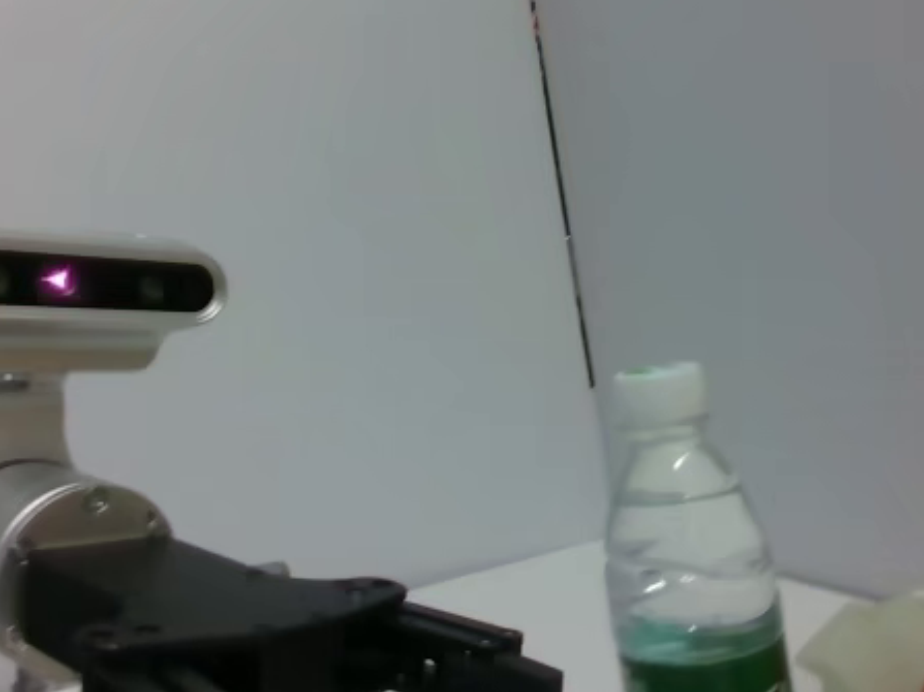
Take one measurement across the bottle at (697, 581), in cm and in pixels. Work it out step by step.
Physical size ~ 5.7 cm
Endpoints: (607, 596), (773, 570)
Size in the image = sqrt((773 - 607)**2 + (596 - 570)**2) = 168 px
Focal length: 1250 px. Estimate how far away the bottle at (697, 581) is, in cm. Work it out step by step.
Depth = focal length * physical size / size in the image = 1250 * 5.7 / 168 = 42.4 cm
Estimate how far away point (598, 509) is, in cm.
93.0
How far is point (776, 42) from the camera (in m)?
0.697
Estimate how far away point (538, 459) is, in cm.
91.2
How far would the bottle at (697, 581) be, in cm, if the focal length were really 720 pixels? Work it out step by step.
Depth = focal length * physical size / size in the image = 720 * 5.7 / 168 = 24.4 cm
